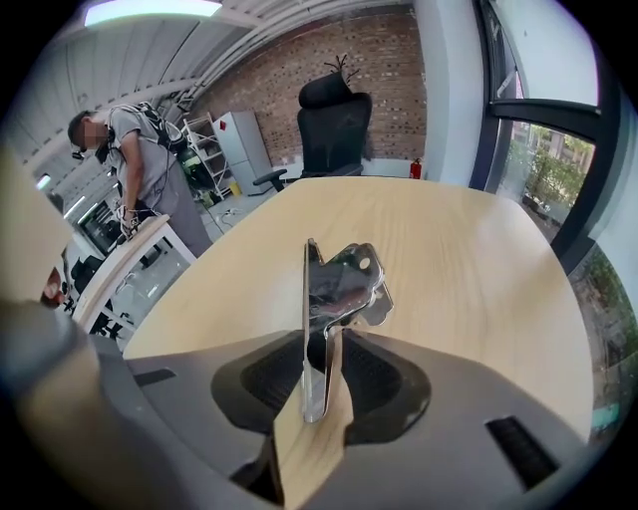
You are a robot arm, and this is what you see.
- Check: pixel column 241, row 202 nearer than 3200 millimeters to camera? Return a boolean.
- True
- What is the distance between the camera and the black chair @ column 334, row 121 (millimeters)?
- 663 millimeters
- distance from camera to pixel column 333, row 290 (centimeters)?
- 11.7 centimeters
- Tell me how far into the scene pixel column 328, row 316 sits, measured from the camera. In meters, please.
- 0.109 meters
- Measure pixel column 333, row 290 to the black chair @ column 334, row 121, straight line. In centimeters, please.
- 94.4 centimeters
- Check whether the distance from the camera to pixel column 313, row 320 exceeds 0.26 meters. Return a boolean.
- False
